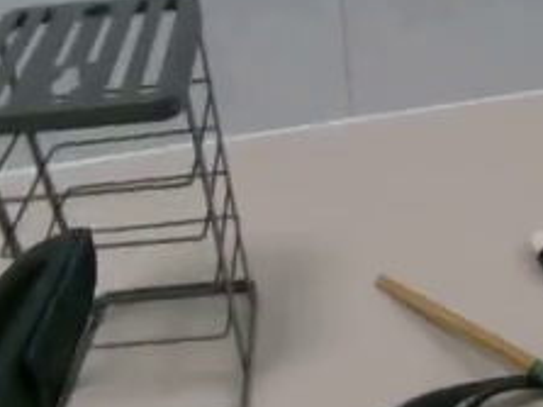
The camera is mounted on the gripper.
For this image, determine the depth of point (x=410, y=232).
64.4 cm
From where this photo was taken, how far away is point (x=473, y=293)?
54.7 cm
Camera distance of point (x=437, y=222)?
65.1 cm
